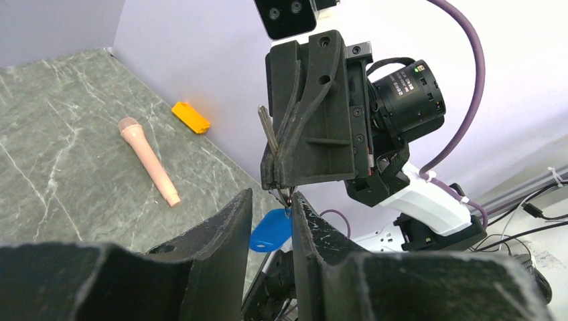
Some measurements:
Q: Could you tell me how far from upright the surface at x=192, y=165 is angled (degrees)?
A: 90 degrees.
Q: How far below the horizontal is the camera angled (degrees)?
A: 35 degrees.
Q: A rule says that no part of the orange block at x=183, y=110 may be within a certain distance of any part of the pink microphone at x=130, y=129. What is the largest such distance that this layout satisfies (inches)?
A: 5.7 in.
